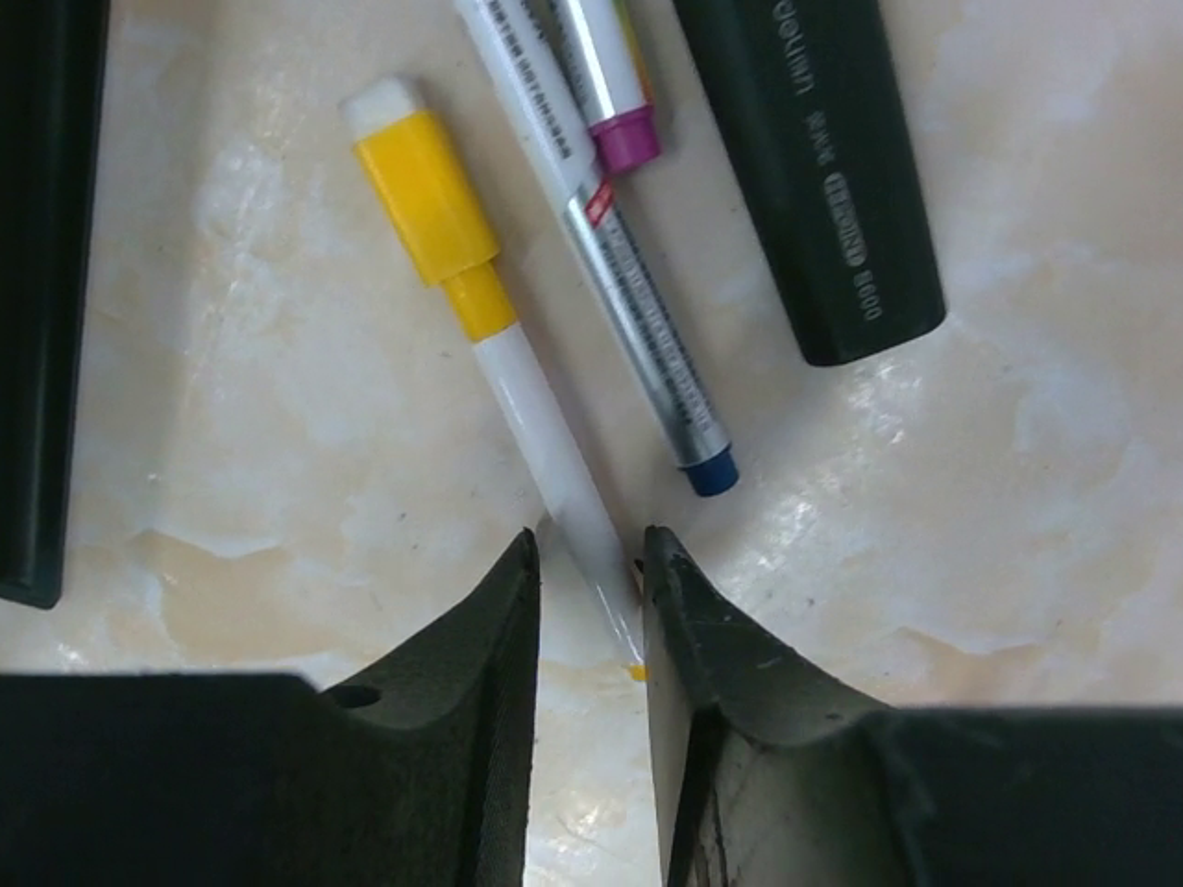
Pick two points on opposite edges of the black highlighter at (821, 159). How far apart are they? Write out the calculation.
True span ≈ 2.5 cm
Edges: (742, 188), (905, 130)
Span in the image = √((905 - 742)² + (188 - 130)²) = 173 px
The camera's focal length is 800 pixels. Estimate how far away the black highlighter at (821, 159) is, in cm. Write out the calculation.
Depth = focal length × true span / span in the image = 800 × 2.5 / 173 = 11.6 cm
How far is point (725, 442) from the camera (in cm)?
13.7
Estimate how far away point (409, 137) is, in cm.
11.9
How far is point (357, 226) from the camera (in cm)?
13.4
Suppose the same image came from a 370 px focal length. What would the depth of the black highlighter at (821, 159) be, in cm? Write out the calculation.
Depth = focal length × true span / span in the image = 370 × 2.5 / 173 = 5.3 cm
